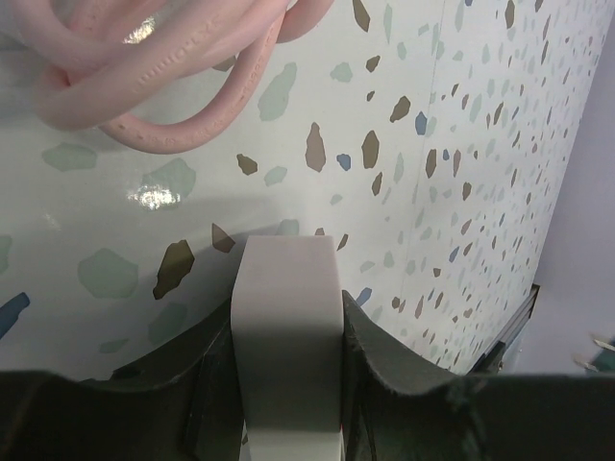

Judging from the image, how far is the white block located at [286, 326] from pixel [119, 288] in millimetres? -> Approximately 53mm
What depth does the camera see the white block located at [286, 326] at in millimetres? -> Approximately 101mm
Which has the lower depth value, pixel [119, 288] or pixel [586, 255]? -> Pixel [119, 288]
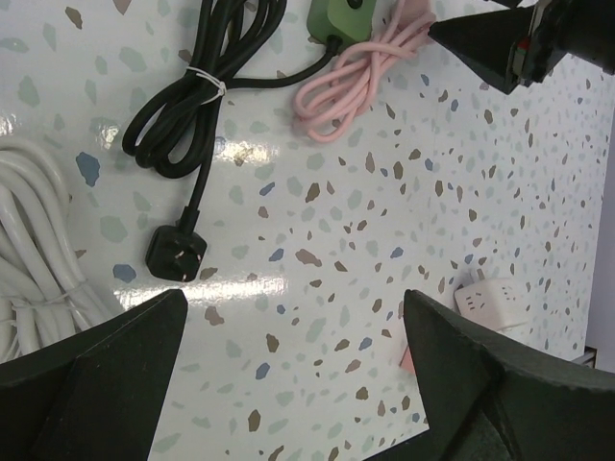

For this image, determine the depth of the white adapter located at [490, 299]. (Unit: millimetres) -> Approximately 434mm
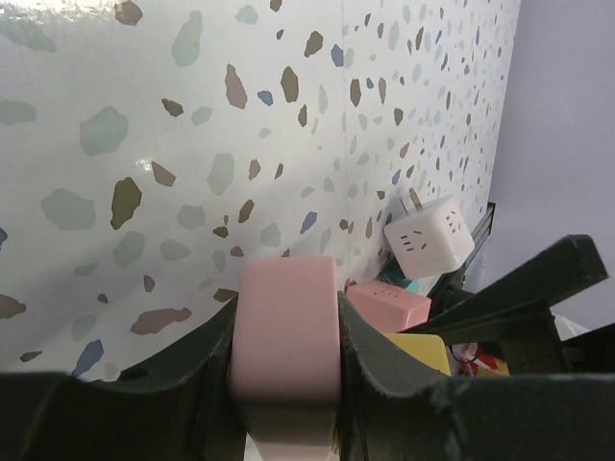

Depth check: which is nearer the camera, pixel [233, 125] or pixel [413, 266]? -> Pixel [233, 125]
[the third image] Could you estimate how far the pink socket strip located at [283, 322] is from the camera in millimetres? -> Approximately 96mm
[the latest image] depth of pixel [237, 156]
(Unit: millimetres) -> Approximately 190mm
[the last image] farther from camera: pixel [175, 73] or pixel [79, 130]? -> Pixel [175, 73]
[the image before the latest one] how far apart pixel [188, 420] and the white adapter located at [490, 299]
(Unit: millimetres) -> Approximately 343mm
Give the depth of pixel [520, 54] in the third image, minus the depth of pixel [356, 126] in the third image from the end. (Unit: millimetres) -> 447mm
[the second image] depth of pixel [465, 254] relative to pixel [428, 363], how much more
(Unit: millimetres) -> Approximately 363mm
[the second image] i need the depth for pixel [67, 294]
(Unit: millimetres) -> Approximately 190mm
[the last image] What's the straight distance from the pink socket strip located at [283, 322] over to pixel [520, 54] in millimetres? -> Approximately 710mm
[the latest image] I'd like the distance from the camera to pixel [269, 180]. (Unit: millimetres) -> Approximately 213mm
